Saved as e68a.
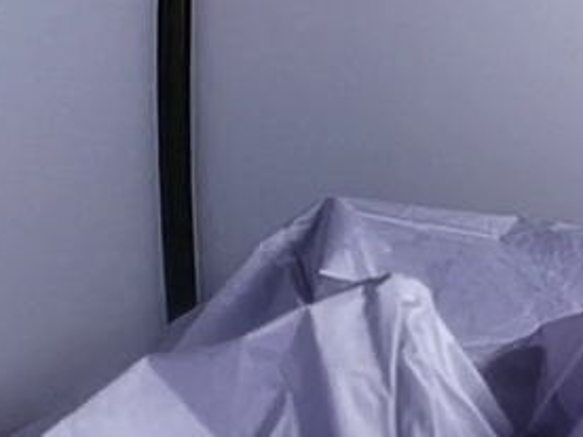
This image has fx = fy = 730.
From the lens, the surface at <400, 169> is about 77.1 centimetres away.
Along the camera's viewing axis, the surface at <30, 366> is 71.1 centimetres out.
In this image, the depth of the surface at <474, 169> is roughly 73.0 centimetres.
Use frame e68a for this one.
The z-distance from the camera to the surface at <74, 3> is 73.4 centimetres.
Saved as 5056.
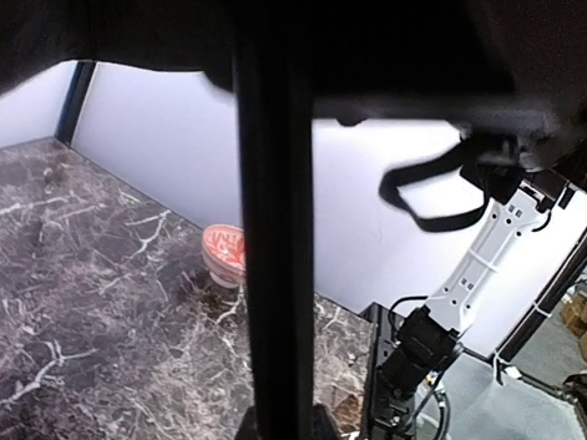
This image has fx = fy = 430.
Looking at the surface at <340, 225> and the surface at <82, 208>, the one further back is the surface at <340, 225>.
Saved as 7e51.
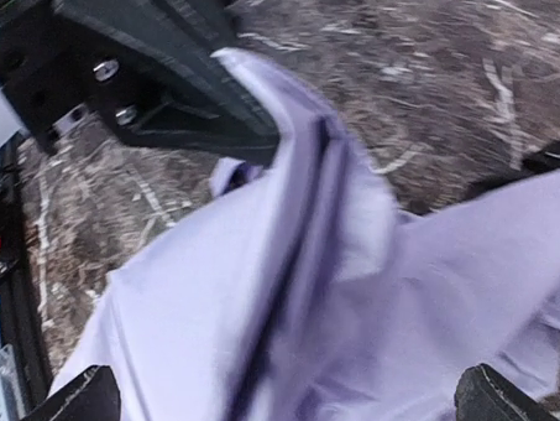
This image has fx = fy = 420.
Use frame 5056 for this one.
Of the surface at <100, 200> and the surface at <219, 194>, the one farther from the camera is the surface at <219, 194>.
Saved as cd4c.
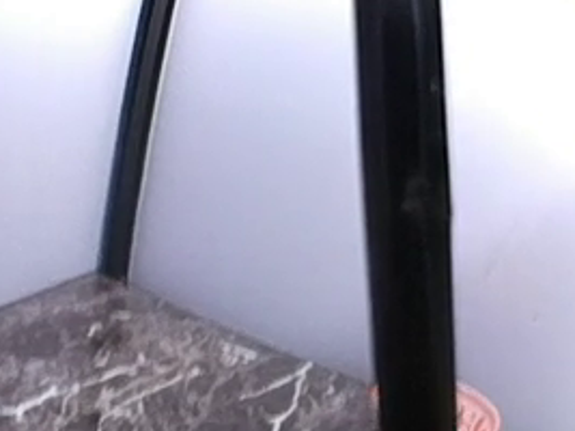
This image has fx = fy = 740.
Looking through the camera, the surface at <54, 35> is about 75.2 centimetres away.
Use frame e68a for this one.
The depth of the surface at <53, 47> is 71.5 centimetres.
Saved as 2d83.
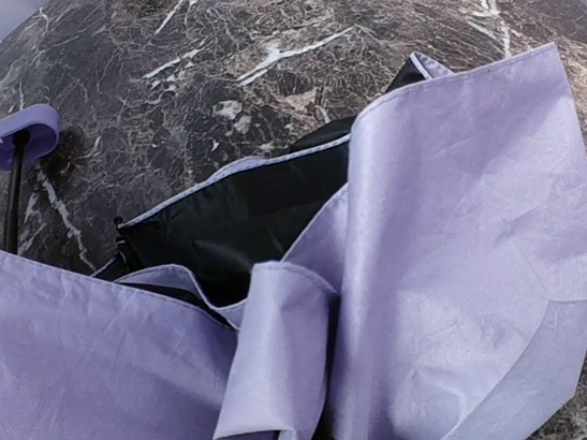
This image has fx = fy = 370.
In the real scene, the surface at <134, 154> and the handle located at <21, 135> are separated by 8.8 centimetres, point to point.
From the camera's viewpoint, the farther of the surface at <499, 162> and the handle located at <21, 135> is the handle located at <21, 135>.
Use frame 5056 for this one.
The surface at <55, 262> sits 48.3 centimetres from the camera.
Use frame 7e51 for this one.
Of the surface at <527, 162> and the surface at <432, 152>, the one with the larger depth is the surface at <432, 152>.
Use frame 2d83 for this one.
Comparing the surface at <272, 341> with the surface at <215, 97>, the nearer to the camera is the surface at <272, 341>.
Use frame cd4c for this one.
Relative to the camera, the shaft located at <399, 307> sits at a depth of 5.8 centimetres.
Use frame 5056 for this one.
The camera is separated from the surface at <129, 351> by 43.1 centimetres.
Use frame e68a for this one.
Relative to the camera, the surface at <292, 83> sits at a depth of 81.7 centimetres.
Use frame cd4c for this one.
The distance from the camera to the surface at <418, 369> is 5.9 centimetres.
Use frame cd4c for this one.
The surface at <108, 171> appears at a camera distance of 90.5 centimetres.
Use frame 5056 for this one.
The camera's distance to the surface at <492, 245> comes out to 44.7 centimetres.
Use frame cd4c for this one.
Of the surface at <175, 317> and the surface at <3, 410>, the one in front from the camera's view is the surface at <3, 410>.
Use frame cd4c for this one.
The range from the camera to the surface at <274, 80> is 83.2 centimetres.
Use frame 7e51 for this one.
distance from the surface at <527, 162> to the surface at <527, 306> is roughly 14.8 centimetres
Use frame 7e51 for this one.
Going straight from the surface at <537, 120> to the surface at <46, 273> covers 53.2 centimetres.
